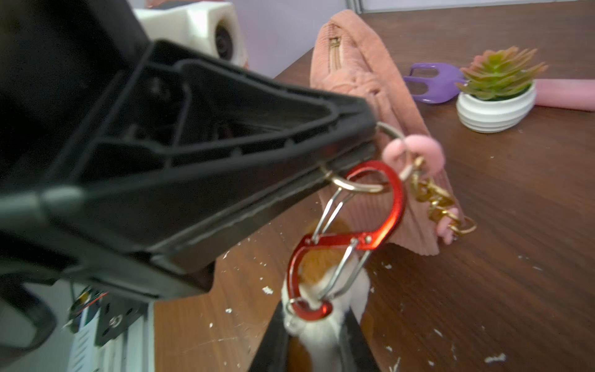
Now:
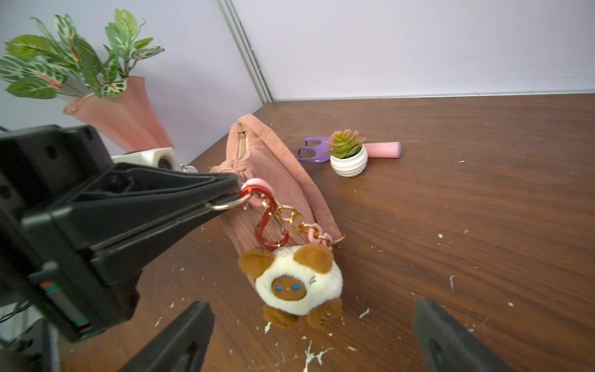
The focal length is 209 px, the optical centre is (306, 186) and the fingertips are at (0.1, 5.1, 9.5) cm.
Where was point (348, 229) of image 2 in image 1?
[475, 216]
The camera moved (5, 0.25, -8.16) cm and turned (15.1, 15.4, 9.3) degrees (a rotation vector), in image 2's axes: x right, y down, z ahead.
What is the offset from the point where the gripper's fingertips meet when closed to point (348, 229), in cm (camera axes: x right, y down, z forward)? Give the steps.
In image 1: (475, 216)
Lens distortion: small
Without the rotation = (475, 216) rotated by (-15.1, -15.4, -9.3) degrees = (409, 245)
Shift in x = 409 - 348 = 61 px
Pixels from centre = 409 - 306 = 103 px
Depth = (focal length * move right - pixels from centre * move ahead) / shift = (209 * 5 - 103 * (-8.16)) / 61 = (1045 - (-840.48)) / 61 = 1885.48 / 61 = 30.9 cm
Right of the camera ~ 6.2 cm
Down from the camera ~ 5.9 cm
Offset = (right, down, depth) - fingertips = (6.2, 5.9, 30.9) - (0.1, 5.1, 9.5) = (6.1, 0.8, 21.4) cm
Between the fingers? no
